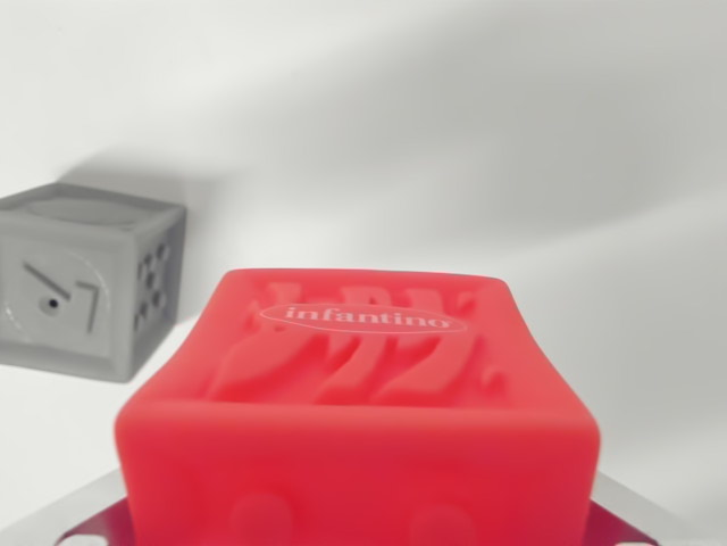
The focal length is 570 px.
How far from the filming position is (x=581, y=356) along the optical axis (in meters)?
0.255

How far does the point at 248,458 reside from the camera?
68 millimetres

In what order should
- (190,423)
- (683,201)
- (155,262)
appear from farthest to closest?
(683,201) → (155,262) → (190,423)

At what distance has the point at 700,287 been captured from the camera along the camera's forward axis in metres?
0.245

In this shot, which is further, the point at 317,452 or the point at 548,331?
the point at 548,331

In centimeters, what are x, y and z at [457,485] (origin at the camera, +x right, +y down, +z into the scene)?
(1.0, 2.5, 7.0)

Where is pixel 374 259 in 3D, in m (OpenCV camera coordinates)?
(0.000, -0.006, 0.243)

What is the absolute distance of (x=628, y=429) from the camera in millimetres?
265

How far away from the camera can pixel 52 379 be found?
260 mm

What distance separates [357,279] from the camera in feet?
0.337

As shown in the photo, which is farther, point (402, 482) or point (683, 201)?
point (683, 201)

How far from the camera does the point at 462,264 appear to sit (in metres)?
0.243

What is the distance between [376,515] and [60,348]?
0.558ft

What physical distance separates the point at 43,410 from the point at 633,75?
28.9 cm

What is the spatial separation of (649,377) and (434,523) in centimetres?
22.0

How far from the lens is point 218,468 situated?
68mm

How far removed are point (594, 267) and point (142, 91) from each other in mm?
195

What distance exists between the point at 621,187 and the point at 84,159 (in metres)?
0.216

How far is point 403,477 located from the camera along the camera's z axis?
0.226ft

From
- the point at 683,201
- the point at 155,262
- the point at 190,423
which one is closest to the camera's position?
the point at 190,423

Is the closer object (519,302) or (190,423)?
(190,423)

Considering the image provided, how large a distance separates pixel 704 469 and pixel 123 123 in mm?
298

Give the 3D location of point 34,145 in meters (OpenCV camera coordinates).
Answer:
(-0.134, -0.051, 0.230)
